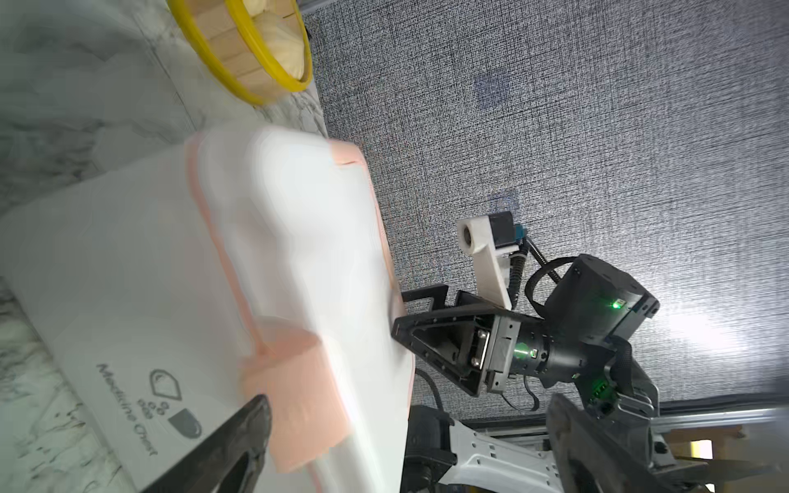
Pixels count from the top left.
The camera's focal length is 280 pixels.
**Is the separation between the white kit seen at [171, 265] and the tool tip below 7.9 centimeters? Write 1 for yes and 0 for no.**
0

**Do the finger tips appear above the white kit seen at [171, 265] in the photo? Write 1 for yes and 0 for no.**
0

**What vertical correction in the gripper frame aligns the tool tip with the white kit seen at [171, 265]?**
up: 3.0 centimeters

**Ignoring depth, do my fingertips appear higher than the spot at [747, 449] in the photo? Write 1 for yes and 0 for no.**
1

